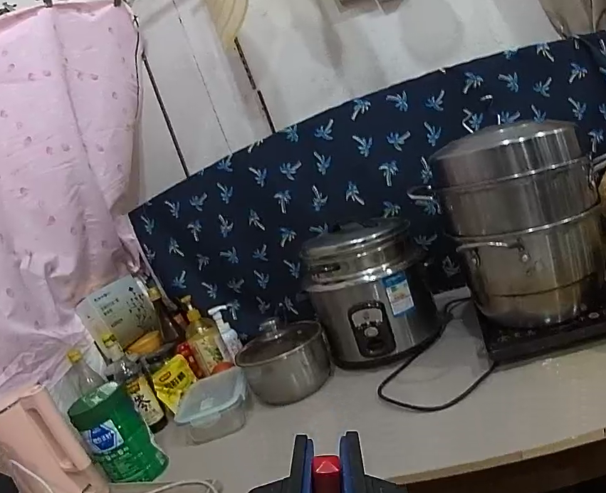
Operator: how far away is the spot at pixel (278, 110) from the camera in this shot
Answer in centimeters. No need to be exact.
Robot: About 116 centimeters.
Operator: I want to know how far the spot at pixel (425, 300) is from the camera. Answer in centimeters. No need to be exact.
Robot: About 84 centimeters.
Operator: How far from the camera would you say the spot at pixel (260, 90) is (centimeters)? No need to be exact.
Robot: About 116 centimeters.
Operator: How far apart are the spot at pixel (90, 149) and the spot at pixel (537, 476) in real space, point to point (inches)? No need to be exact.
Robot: About 49 inches.
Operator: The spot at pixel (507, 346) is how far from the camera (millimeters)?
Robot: About 655 millimeters.
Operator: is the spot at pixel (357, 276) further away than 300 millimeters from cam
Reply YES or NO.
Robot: YES.
